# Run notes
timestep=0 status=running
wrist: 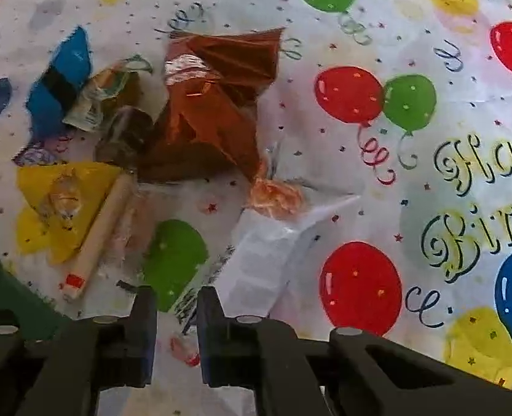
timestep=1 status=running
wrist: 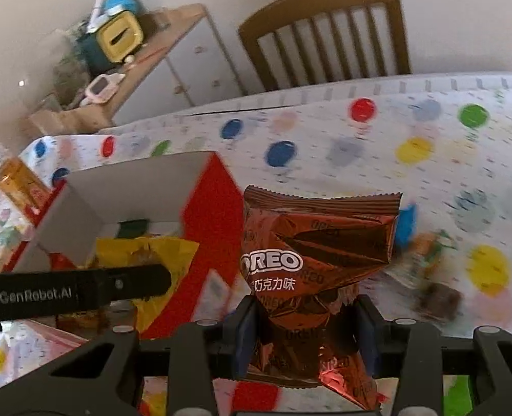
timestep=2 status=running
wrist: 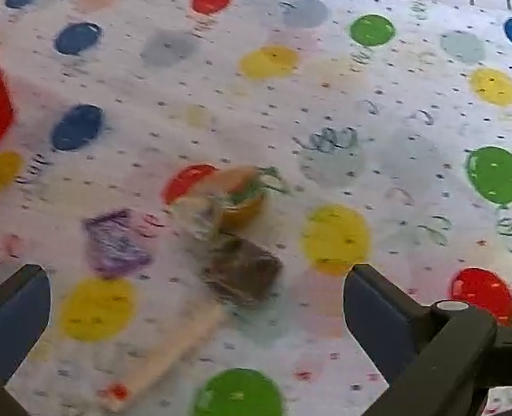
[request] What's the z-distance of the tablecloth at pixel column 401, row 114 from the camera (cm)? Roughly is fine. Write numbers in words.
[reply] forty-one centimetres
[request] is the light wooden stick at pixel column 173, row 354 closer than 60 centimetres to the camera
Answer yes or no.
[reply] yes
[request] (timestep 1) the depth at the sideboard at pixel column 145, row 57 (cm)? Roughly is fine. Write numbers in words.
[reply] one hundred three centimetres
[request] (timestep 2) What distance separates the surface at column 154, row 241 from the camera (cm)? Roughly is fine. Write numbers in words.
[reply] thirty-four centimetres
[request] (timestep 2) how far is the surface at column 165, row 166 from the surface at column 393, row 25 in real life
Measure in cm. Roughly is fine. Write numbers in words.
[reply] twenty-four centimetres
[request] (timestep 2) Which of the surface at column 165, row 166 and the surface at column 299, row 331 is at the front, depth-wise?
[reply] the surface at column 299, row 331
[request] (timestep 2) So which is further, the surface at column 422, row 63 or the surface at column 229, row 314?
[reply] the surface at column 422, row 63
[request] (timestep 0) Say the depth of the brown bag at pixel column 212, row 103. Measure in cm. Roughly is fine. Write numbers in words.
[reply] twenty-three centimetres
